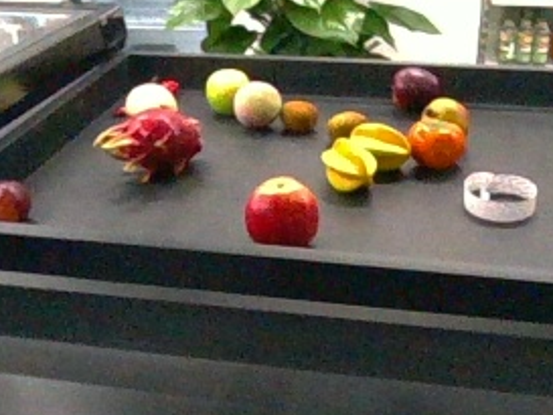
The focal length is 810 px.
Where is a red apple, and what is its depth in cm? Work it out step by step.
Pixel: (284, 207)
Edges: (246, 211), (319, 211)
Size in pixels = 319 - 246 = 73 px
True size: about 9.0 cm
Distance = focal length * true size / size in pixels = 810 * 9.0 / 73 = 99.9 cm
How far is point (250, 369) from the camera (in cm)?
81.7
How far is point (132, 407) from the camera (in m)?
0.77
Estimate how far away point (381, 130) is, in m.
1.21
